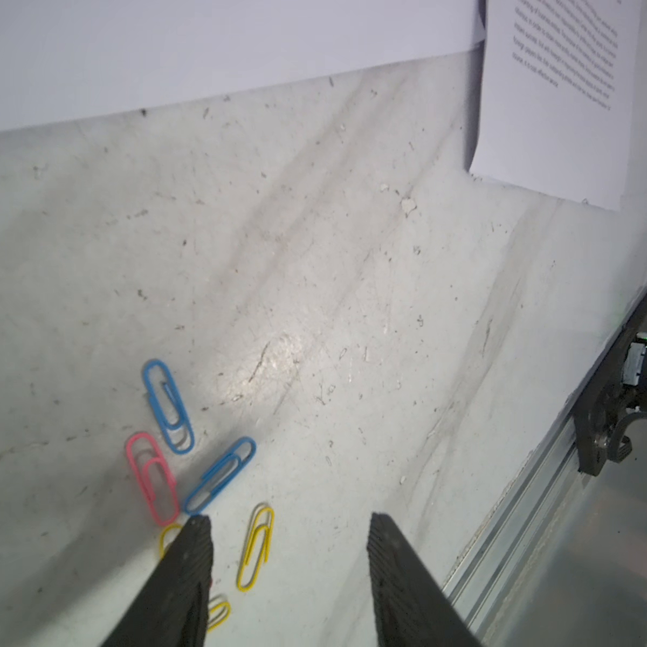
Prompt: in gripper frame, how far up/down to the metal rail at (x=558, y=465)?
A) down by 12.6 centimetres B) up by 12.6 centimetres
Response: A

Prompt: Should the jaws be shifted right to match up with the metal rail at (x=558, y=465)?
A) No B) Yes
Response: B

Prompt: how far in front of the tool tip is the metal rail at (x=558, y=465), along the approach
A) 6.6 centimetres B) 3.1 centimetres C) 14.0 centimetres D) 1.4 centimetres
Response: C

